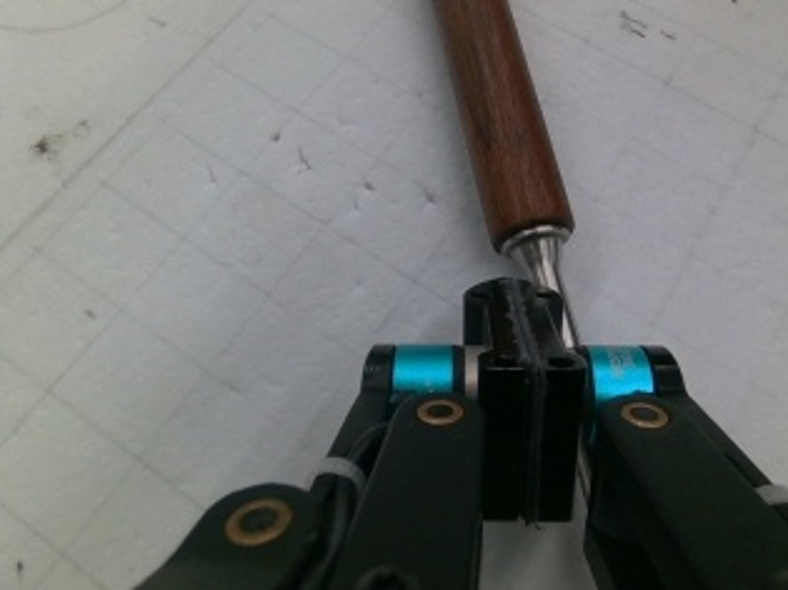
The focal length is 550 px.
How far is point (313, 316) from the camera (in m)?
0.11
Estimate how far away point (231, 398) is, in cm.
10.7
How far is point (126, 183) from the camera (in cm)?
12.1
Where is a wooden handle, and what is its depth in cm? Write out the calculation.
Pixel: (501, 118)
Edge pixels: (464, 126), (539, 107)
Size in the image = √((539 − 464)² + (126 − 107)²) = 77 px
Real size ≈ 1.6 cm
Depth = focal length × real size / size in the image = 550 × 1.6 / 77 = 11.4 cm
